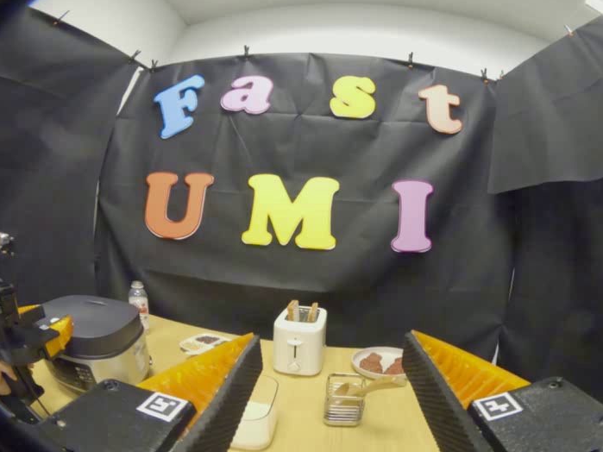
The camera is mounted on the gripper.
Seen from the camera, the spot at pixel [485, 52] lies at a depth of 1.138m.
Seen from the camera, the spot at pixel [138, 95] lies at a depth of 1.110m.
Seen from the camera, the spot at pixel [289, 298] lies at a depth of 1.000m.
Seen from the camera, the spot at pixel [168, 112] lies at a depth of 1.101m.
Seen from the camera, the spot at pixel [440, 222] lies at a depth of 0.988m.
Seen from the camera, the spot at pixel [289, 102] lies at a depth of 1.097m.
